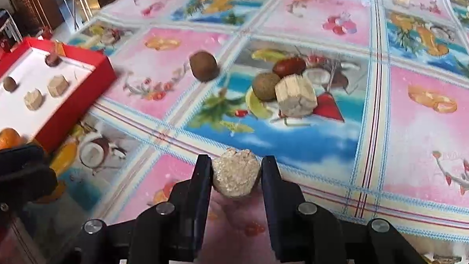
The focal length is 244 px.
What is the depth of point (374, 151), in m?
0.141
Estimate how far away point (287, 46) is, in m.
0.235
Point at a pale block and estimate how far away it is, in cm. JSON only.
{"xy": [295, 95], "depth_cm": 15.5}
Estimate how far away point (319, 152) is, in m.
0.149
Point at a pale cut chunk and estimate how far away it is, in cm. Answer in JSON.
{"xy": [236, 174], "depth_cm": 11.3}
